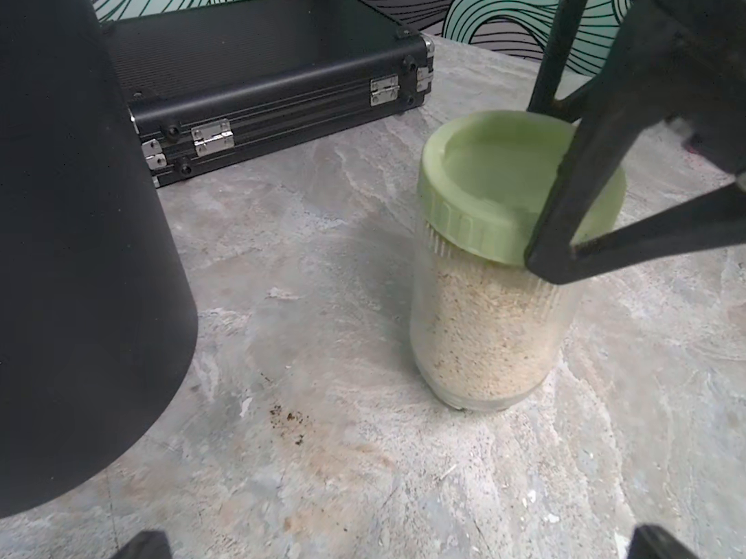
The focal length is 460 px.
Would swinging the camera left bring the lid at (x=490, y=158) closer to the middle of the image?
no
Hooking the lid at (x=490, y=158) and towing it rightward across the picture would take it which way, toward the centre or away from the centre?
away from the centre
